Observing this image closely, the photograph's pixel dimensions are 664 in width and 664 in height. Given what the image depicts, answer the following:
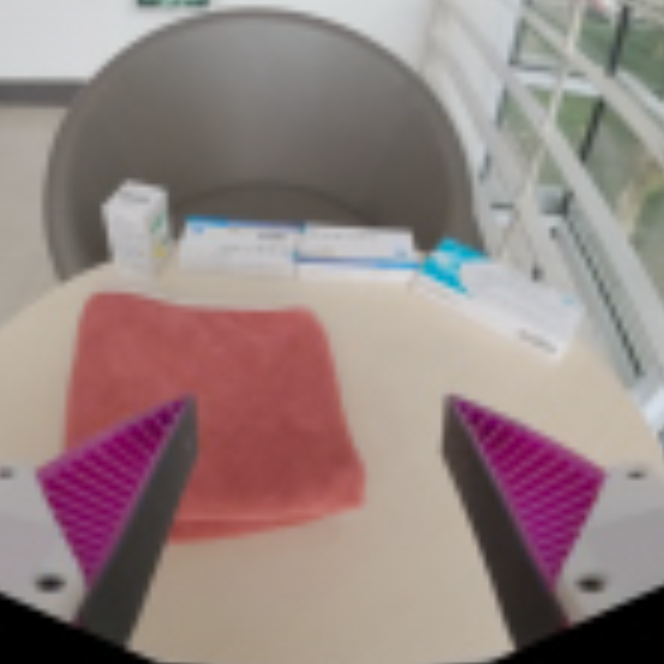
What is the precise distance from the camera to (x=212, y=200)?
1.045 metres

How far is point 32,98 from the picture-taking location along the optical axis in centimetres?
215.5

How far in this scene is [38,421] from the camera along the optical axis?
349mm

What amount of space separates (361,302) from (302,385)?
0.132 metres

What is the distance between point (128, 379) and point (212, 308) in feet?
0.307

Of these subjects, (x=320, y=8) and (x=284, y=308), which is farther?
(x=320, y=8)

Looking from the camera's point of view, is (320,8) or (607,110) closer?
(320,8)

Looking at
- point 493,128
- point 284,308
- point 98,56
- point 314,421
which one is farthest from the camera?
point 98,56

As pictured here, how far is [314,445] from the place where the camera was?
0.321 m

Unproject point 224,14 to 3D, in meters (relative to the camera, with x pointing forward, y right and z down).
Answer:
(0.907, -0.223, -0.633)

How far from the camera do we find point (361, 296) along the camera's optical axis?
472 millimetres

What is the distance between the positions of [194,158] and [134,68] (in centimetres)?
22.6

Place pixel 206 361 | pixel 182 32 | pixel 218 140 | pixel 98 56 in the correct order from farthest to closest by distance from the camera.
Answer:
pixel 98 56 > pixel 218 140 > pixel 182 32 > pixel 206 361

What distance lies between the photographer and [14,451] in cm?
32.8

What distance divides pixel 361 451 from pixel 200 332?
5.74 inches

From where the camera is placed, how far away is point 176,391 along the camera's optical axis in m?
0.347

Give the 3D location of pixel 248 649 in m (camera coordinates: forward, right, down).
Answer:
(0.268, -0.047, 0.197)

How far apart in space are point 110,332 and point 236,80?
0.793 m

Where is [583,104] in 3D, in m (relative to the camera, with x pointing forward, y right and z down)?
(2.302, 1.324, -1.106)

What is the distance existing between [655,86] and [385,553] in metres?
2.434

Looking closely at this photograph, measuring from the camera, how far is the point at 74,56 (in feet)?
6.662

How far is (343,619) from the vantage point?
0.288 meters

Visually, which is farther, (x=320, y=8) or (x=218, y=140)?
(x=320, y=8)
